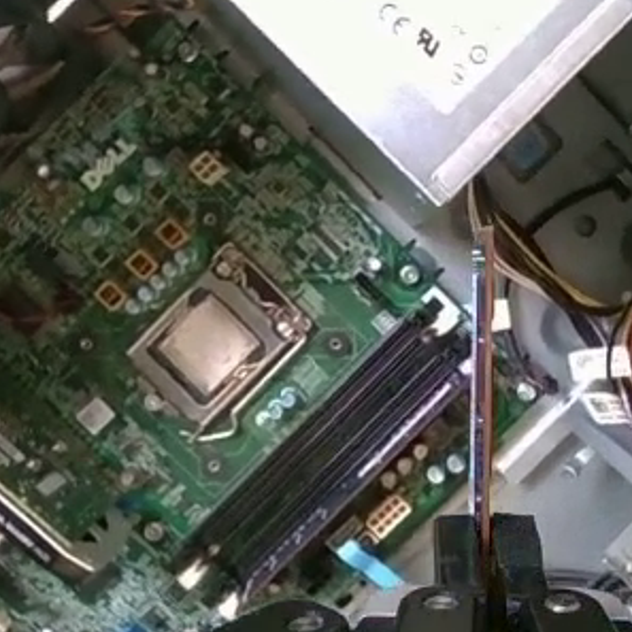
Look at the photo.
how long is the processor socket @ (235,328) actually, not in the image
6.8 cm
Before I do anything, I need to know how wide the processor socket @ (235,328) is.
4.8 cm
